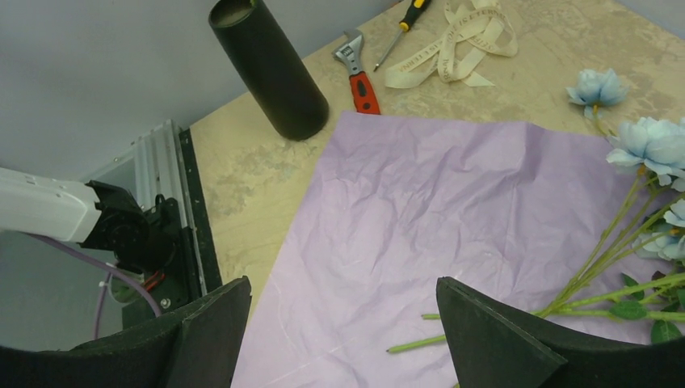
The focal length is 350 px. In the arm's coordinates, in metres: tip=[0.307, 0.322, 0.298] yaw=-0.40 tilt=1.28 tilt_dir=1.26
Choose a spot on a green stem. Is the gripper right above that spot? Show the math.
Green stem: at (398, 347)
Going straight down, the gripper lands at: (420, 356)
Gap right in the image ≈ -0.022 m
Gap up in the image ≈ 0.009 m
Image right, in the arm's axes = (cos(yaw), sin(yaw)) = (cos(-0.40), sin(-0.40)) = (0.921, -0.389)
Image up, in the arm's axes = (-sin(yaw), cos(yaw)) = (0.389, 0.921)
Move = gap right × image right + gap up × image up = -0.022 × (0.921, -0.389) + 0.009 × (0.389, 0.921) = (-0.017, 0.017) m
New position = tip + move = (0.307, 0.322) + (-0.017, 0.017) = (0.290, 0.339) m
Length of the move = √((-0.017)² + 0.017²) = 0.024 m
Lined up (within 0.02 m)? 0.024 ≥ 0.02, so no
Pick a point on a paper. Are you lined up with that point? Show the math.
Paper: at (479, 204)
Going straight down, the gripper lands at: (420, 356)
Gap right in the image ≈ 0.092 m
Gap up in the image ≈ 0.166 m
Image right, in the arm's axes = (cos(yaw), sin(yaw)) = (cos(-0.40), sin(-0.40)) = (0.921, -0.389)
Image up, in the arm's axes = (-sin(yaw), cos(yaw)) = (0.389, 0.921)
Move = gap right × image right + gap up × image up = 0.092 × (0.921, -0.389) + 0.166 × (0.389, 0.921) = (0.149, 0.117) m
New position = tip + move = (0.307, 0.322) + (0.149, 0.117) = (0.456, 0.439) m
Length of the move = √(0.149² + 0.117²) = 0.189 m
Lined up (within 0.02 m)? 0.189 ≥ 0.02, so no
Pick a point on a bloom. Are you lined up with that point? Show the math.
Bloom: at (598, 90)
Going straight down, the gripper lands at: (420, 356)
Gap right in the image ≈ 0.250 m
Gap up in the image ≈ 0.276 m
Image right, in the arm's axes = (cos(yaw), sin(yaw)) = (cos(-0.40), sin(-0.40)) = (0.921, -0.389)
Image up, in the arm's axes = (-sin(yaw), cos(yaw)) = (0.389, 0.921)
Move = gap right × image right + gap up × image up = 0.250 × (0.921, -0.389) + 0.276 × (0.389, 0.921) = (0.338, 0.157) m
New position = tip + move = (0.307, 0.322) + (0.338, 0.157) = (0.645, 0.479) m
Length of the move = √(0.338² + 0.157²) = 0.373 m
Lined up (within 0.02 m)? 0.373 ≥ 0.02, so no
